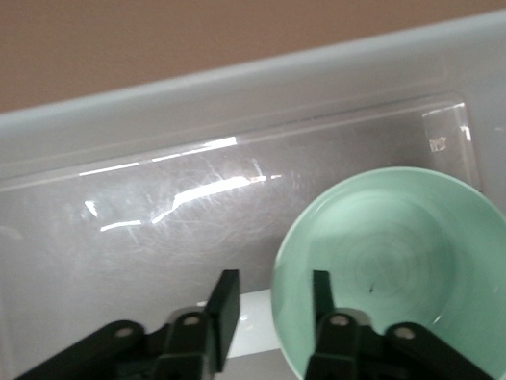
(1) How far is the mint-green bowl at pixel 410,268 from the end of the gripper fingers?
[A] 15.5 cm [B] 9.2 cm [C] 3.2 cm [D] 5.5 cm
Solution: [B]
